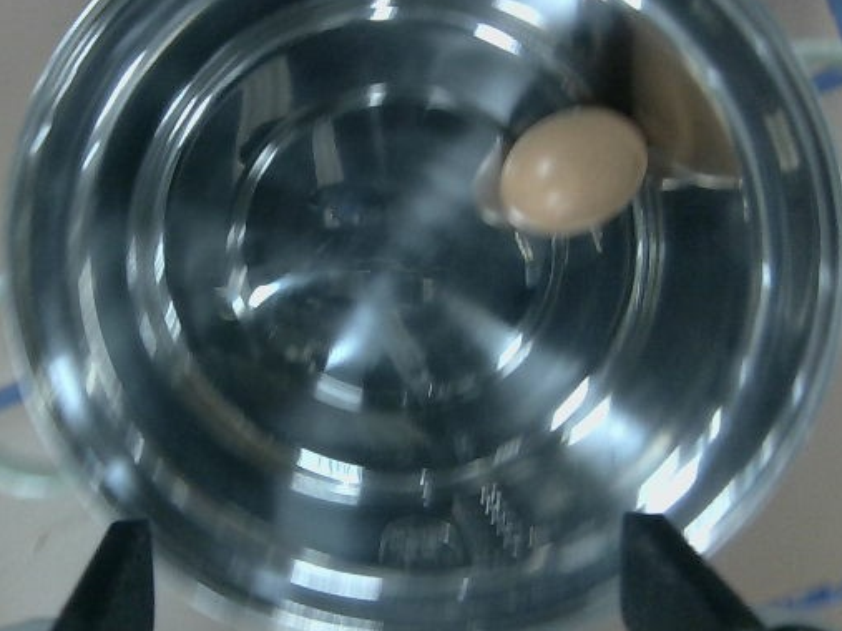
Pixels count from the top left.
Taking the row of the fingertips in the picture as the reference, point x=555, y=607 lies below it.
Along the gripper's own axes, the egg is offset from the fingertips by 8 cm to the right, 8 cm up and 12 cm forward.
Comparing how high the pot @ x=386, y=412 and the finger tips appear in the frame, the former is higher.
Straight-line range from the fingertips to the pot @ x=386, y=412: 15 cm.
